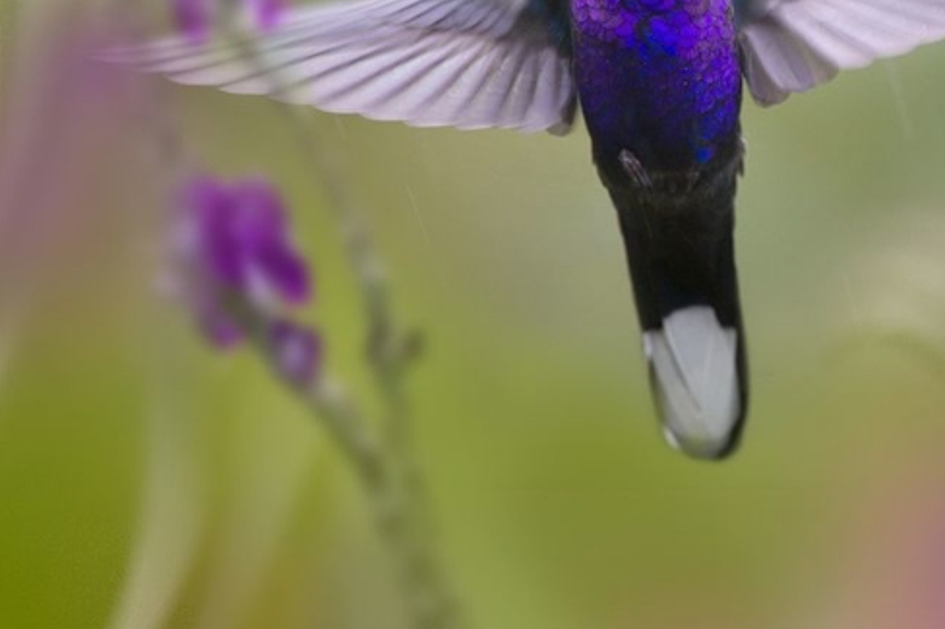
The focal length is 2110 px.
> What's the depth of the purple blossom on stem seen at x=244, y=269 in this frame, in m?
0.346 m
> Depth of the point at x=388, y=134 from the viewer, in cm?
35.2 cm
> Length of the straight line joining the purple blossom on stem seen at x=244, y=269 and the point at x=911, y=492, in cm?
11.6 cm
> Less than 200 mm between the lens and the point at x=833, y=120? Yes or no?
no
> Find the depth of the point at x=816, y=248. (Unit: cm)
35.1 cm
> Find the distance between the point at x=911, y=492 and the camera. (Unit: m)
0.349 m
